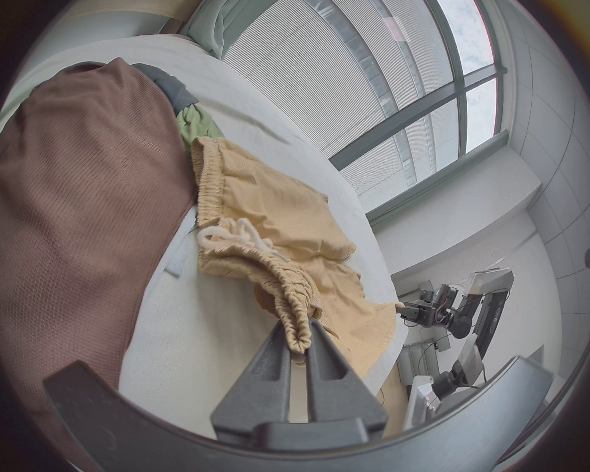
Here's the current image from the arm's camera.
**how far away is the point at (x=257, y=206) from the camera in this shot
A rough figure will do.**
I'd estimate 21 cm.

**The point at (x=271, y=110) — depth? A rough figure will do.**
The camera is 64 cm from the point at (x=271, y=110).

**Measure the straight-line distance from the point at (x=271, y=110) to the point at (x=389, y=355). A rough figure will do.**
They're about 117 cm apart.

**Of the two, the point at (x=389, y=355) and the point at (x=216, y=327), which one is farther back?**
My answer is the point at (x=389, y=355).

